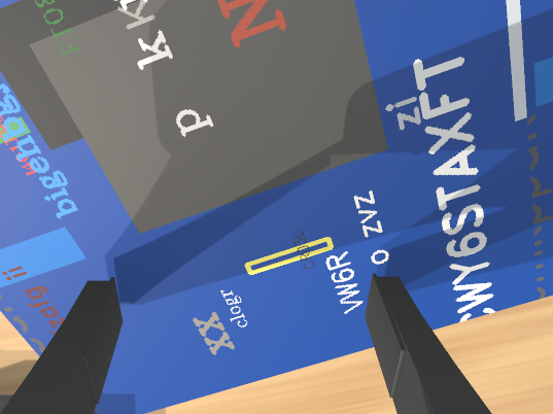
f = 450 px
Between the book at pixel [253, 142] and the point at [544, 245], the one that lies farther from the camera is the point at [544, 245].
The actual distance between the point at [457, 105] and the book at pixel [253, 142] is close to 0.05 m.
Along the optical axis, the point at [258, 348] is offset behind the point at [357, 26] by 0.04 m.
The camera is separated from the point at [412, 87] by 0.10 m.
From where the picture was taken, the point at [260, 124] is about 0.10 m away.
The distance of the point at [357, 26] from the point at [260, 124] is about 0.03 m.
